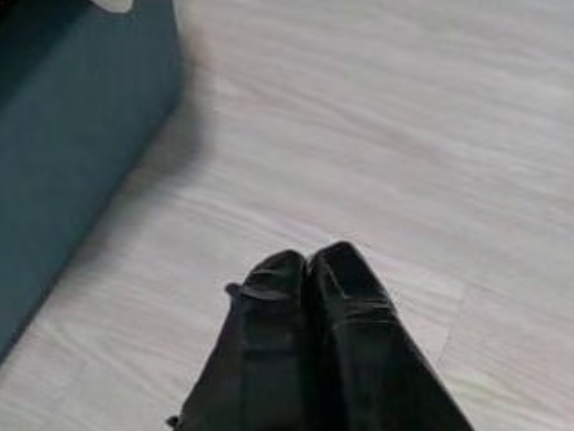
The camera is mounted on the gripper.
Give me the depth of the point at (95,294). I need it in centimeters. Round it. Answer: Roughly 63 cm.
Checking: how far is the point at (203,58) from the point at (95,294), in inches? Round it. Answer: Roughly 11 in.
